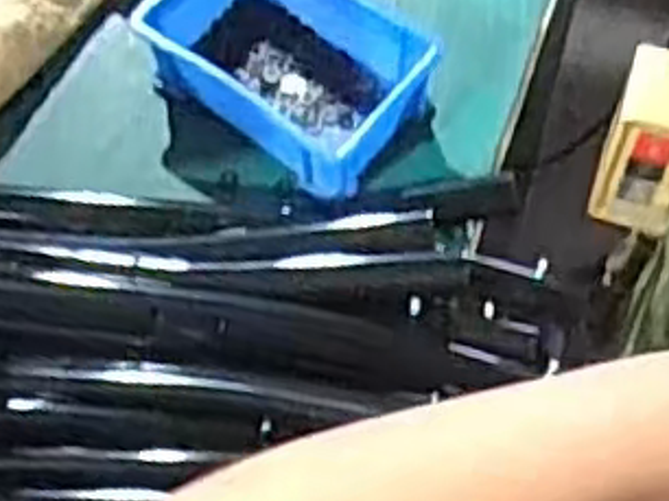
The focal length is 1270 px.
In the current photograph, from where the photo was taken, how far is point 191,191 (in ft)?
2.341

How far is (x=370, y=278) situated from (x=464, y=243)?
0.057 metres

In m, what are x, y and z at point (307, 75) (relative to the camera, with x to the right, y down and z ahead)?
(-0.015, -0.100, 0.740)

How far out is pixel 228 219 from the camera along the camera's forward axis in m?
0.710

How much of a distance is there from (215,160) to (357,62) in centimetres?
10.4

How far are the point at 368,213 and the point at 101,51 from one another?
0.626 feet

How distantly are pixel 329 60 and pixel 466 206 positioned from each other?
127mm

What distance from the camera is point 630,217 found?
0.719m

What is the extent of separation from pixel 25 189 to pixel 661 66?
13.55 inches

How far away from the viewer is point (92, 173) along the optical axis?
2.364 feet

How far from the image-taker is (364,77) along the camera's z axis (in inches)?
29.37

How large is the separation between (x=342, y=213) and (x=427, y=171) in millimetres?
54

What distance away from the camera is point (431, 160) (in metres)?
0.716

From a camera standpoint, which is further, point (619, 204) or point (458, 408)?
point (619, 204)

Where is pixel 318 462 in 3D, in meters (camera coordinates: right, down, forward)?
(-0.004, 0.056, 0.335)

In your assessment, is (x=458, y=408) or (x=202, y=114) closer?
(x=458, y=408)

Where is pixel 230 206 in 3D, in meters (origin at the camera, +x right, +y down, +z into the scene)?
(-0.057, -0.024, 0.708)

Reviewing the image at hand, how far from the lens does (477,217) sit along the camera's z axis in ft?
2.290

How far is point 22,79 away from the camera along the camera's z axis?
2.437 feet

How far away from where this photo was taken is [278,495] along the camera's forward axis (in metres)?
0.324
